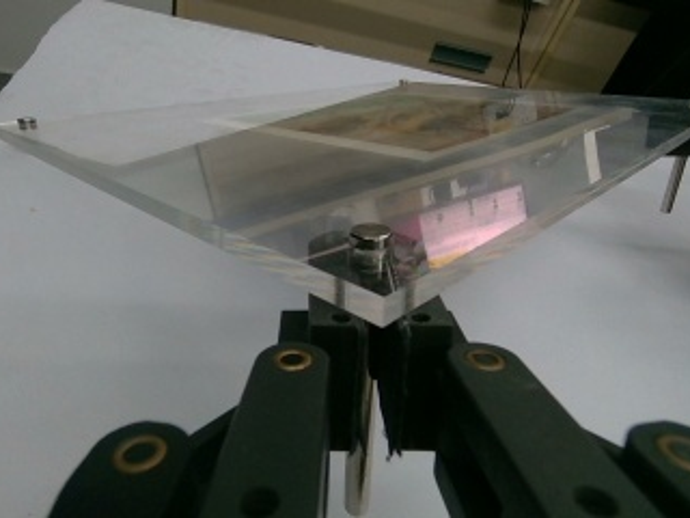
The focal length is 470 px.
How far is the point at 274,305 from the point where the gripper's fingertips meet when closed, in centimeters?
8.7

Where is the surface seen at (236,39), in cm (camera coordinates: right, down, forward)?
(-10.0, -20.0, 42.1)

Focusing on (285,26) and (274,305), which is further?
(285,26)

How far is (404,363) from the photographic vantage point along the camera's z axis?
79mm

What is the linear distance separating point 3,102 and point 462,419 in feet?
0.973

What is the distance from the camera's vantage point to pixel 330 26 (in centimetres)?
141.0

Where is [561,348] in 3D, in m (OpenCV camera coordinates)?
(0.102, 0.042, 0.227)

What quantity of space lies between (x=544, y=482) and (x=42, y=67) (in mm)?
352

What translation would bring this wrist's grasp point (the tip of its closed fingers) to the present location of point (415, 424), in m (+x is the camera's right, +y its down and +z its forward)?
(0.010, 0.021, -0.033)

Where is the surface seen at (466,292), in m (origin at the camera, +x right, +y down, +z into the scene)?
(0.060, 0.017, 0.237)

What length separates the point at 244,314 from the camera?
7.29 inches

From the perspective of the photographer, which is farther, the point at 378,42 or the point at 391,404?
the point at 378,42

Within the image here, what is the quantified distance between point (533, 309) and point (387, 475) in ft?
0.426

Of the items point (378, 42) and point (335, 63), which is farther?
point (378, 42)

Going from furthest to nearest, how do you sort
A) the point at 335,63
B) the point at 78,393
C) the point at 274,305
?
1. the point at 335,63
2. the point at 274,305
3. the point at 78,393

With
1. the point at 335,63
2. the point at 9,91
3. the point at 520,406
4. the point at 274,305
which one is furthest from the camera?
the point at 335,63

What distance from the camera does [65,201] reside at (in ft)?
0.667

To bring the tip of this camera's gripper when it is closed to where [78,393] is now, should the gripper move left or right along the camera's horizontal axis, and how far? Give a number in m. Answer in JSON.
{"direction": "left", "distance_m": 0.085}

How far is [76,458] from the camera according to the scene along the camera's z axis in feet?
0.417

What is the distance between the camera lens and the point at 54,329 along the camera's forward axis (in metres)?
0.155

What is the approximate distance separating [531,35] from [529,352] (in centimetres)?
159.1

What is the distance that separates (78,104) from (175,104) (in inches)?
2.24

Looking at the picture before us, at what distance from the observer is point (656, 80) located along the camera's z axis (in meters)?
1.326

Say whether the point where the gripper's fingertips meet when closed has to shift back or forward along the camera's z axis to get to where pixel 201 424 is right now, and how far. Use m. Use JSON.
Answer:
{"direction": "forward", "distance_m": 0.032}

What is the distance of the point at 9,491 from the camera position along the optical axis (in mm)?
116

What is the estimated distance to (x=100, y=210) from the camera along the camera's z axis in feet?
0.673

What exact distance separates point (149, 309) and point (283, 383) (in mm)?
126
